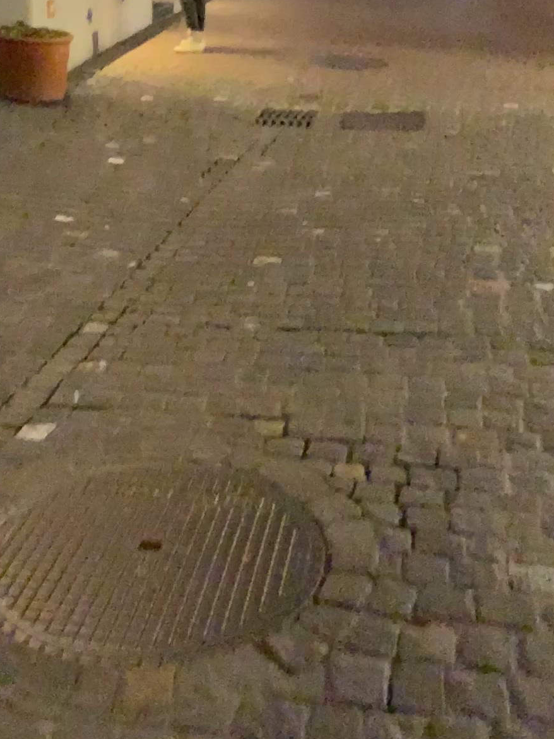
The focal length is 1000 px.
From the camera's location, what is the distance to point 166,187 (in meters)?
4.70

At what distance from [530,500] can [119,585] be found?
96cm

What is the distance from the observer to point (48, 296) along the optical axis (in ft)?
11.1

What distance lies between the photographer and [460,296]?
137 inches

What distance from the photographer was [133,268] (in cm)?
368

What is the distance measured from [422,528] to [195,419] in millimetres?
726

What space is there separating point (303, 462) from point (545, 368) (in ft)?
3.05

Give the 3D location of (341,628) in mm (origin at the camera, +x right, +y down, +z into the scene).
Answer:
(120, 482, 1872)

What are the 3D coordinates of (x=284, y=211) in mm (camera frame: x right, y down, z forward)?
(35, -693, 4394)

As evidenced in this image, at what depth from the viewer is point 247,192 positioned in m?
4.66

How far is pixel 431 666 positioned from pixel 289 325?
62.9 inches

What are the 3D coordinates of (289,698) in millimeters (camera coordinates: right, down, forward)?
(21, 560, 1700)

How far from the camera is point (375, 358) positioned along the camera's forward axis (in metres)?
3.00

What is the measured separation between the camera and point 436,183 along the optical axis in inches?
193

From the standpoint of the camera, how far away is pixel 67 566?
2016mm

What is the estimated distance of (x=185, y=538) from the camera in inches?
83.5
